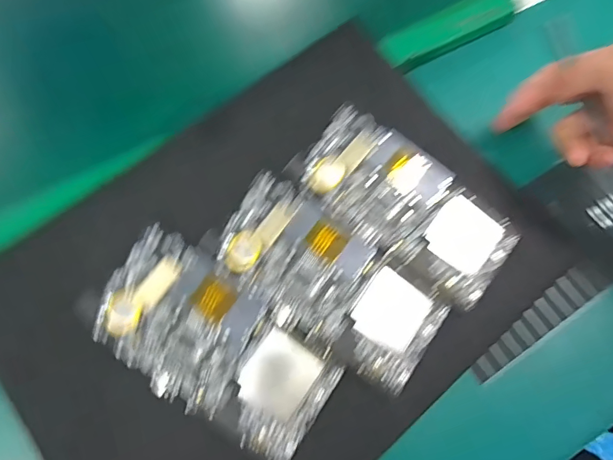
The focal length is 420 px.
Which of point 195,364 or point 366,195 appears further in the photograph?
point 366,195

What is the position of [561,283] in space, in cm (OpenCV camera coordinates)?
(18.1, 3.8, 30.1)

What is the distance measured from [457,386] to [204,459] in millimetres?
162

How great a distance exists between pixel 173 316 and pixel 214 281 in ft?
0.106

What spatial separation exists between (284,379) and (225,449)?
0.051 metres

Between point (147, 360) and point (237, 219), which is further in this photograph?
point (237, 219)

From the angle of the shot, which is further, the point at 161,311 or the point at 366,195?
the point at 366,195

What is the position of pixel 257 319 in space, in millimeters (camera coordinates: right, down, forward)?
(-31, 57, 267)

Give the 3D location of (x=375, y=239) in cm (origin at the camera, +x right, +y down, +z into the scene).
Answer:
(4.7, 0.7, 28.7)

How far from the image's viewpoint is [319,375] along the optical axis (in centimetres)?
26.0

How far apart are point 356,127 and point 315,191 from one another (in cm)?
5.8

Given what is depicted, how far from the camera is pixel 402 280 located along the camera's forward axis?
0.277 meters

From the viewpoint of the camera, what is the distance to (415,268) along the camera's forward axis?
0.928 ft

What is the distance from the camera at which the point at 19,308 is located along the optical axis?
262mm

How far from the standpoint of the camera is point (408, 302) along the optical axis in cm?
27.5

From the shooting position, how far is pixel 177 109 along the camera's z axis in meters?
1.454

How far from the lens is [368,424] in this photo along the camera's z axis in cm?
25.8

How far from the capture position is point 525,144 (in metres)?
0.350

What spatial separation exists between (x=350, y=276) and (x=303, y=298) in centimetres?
3.4

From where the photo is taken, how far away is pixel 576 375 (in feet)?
0.926

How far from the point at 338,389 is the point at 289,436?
0.040 m
